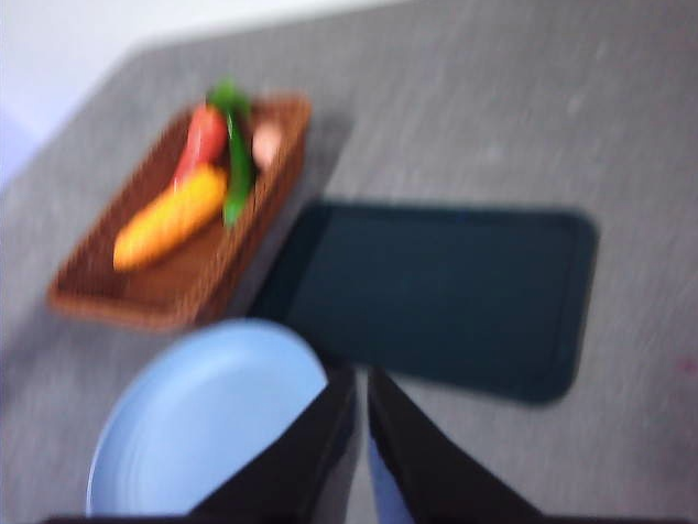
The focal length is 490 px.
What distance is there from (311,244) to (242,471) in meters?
0.399

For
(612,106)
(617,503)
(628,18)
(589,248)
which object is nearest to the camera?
(617,503)

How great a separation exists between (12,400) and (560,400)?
1.675 ft

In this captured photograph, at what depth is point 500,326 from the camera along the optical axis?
1.144 ft

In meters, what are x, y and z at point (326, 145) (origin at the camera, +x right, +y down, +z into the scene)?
(-0.025, -0.131, 0.559)

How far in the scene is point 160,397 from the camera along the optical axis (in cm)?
42.1

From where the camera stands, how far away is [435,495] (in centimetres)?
6.8

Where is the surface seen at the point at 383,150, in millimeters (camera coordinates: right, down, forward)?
(36, -116, 515)

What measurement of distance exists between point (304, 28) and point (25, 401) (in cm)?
61.1

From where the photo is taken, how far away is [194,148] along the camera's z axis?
0.552 metres

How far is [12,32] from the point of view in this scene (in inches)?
36.78

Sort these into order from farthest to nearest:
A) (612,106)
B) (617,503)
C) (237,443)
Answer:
(612,106) > (237,443) > (617,503)

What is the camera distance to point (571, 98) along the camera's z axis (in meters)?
0.458

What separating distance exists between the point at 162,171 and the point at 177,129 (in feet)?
0.178

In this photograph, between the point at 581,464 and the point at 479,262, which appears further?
the point at 479,262

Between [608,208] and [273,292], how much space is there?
0.937 feet

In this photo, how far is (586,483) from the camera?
0.279m

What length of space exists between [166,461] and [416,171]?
0.332 meters

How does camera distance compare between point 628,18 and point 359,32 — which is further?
point 359,32

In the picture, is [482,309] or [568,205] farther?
[568,205]

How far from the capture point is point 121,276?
53.5 centimetres

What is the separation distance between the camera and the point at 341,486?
94mm

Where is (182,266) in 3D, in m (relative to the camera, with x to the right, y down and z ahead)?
(-0.171, 0.005, 0.515)
